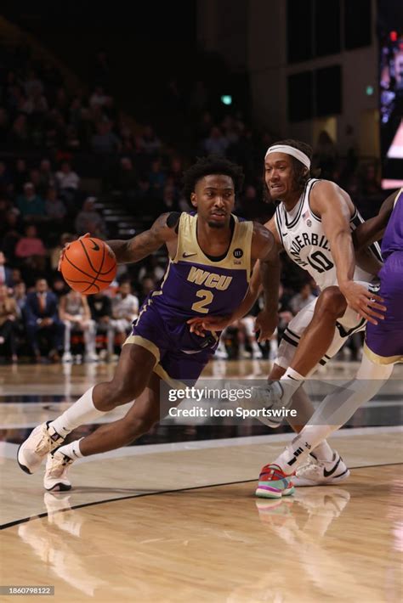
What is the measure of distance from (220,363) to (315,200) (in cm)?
868

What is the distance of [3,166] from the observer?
1527 centimetres

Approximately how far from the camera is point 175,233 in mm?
4617

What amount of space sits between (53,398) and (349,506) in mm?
4596

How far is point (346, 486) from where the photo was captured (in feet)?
15.6

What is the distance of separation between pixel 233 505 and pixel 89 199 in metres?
11.5

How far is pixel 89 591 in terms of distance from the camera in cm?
286

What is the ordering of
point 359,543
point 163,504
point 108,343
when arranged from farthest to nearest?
point 108,343 → point 163,504 → point 359,543

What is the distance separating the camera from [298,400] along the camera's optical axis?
484cm

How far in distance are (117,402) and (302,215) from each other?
1.29 meters

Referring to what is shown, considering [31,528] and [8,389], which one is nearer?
[31,528]

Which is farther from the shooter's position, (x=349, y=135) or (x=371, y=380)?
(x=349, y=135)

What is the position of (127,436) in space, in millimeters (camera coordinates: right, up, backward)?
(-345, -632, -4535)

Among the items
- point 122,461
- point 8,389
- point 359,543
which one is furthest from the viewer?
point 8,389

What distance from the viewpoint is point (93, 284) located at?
15.0ft

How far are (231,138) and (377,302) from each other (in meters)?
15.1

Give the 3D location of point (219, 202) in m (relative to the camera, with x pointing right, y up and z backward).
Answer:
(0.09, 0.47, -4.54)

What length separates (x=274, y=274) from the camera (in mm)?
4797

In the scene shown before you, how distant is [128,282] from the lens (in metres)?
13.9

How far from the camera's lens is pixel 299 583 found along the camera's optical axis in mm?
2939

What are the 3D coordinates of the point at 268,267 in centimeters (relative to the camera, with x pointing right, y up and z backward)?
(33, 17, -480)

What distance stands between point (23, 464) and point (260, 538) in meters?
1.50

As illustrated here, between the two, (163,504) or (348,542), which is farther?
(163,504)
